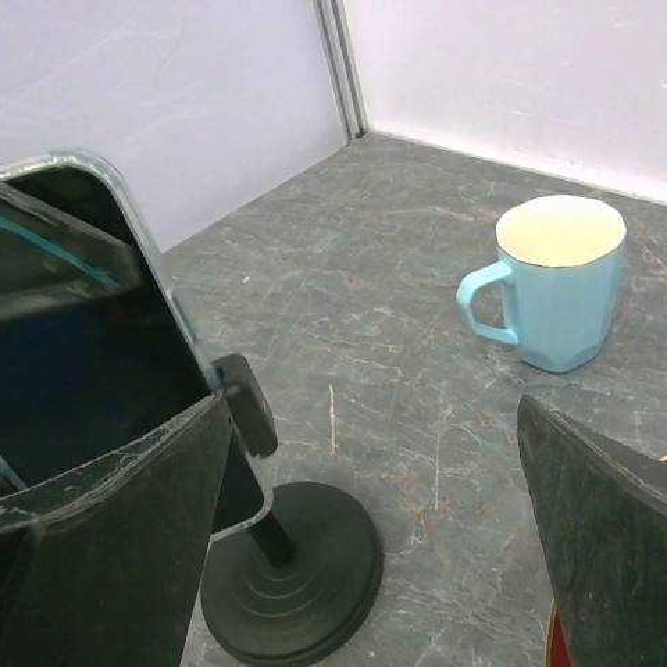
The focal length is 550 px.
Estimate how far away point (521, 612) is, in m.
0.29
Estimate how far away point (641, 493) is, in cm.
8.2
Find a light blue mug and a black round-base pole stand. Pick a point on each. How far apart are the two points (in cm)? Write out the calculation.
Light blue mug: at (560, 242), depth ≈ 38.7 cm
Black round-base pole stand: at (292, 582), depth ≈ 31.4 cm
Offset across the image ≈ 27.6 cm
Depth offset = 38.7 - 31.4 = 7.3 cm
Distance = √(offset across the image² + depth offset²) = √(27.6² + 7.3²) = 28.5 cm
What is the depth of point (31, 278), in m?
0.14
